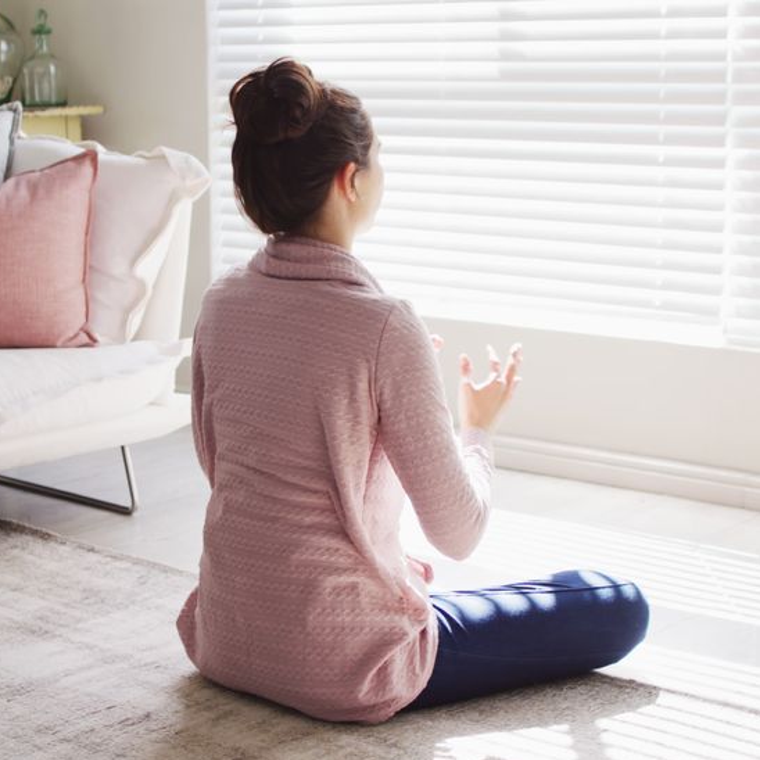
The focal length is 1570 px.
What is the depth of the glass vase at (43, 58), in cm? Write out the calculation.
Edge pixels: (40, 8), (44, 108)
Real size: about 30.1 cm
Apparent size = sqrt((44 - 40)^2 + (108 - 8)^2) = 100 px
Distance = focal length * real size / apparent size = 1570 * 30.1 / 100 = 472.6 cm
